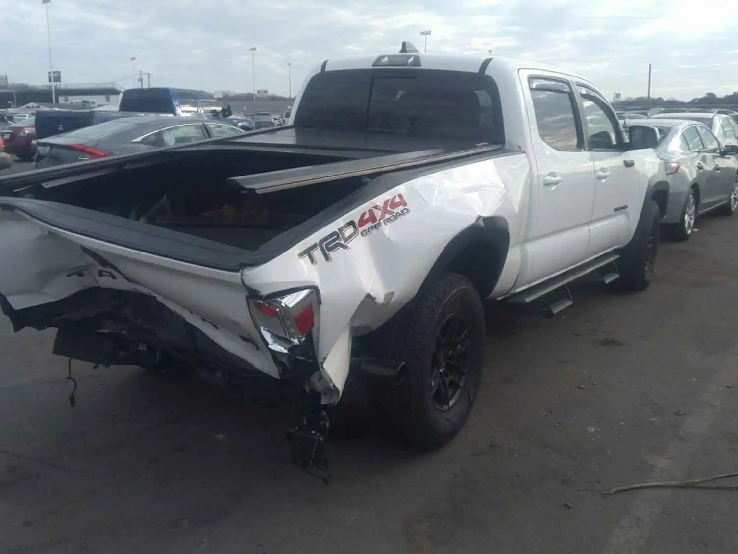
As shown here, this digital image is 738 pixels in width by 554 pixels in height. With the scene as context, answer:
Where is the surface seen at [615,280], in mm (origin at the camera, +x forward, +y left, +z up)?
(7632, -2482, -35)

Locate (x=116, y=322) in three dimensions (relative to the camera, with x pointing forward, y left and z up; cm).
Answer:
(366, 126, -23)

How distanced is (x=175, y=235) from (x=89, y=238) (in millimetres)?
384

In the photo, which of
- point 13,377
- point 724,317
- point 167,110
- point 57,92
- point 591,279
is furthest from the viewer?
point 57,92

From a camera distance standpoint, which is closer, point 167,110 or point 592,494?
point 592,494

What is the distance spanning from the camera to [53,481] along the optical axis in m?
3.80

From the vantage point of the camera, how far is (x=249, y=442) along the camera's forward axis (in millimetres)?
4262

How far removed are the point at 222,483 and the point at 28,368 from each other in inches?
90.5

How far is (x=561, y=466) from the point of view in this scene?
4.06 metres

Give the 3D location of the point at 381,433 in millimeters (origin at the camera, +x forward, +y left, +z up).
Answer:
(4199, -68, -876)

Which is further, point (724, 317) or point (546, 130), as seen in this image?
point (724, 317)

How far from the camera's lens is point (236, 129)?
13.4 meters

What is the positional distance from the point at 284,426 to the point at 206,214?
1.48 meters

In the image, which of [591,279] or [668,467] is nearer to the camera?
[668,467]

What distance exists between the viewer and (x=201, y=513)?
3.54 meters

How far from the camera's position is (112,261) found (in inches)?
127

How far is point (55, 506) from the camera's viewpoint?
3.57 metres

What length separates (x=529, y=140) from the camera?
4.96m

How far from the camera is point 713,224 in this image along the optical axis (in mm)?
12155

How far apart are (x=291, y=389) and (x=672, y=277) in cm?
635

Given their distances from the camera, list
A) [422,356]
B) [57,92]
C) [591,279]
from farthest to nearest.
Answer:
[57,92] → [591,279] → [422,356]

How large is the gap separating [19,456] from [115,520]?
3.15 ft

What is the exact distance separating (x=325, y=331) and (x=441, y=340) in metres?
1.19
